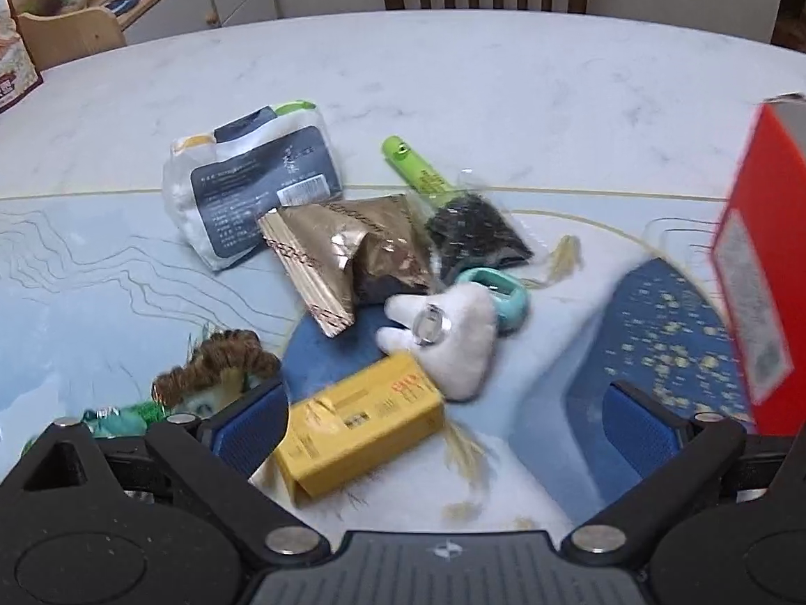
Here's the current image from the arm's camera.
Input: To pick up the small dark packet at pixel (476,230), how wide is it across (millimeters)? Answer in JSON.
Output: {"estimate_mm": 47}
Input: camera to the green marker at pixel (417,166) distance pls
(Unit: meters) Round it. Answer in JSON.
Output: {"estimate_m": 0.33}
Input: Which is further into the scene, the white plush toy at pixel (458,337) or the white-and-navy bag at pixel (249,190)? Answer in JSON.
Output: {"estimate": "white-and-navy bag"}
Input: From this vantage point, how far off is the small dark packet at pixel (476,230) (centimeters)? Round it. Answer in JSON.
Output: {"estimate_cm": 28}
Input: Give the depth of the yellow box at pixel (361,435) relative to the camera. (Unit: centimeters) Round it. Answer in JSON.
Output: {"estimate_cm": 20}
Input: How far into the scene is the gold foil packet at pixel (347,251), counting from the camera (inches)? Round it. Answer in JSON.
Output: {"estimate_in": 10}
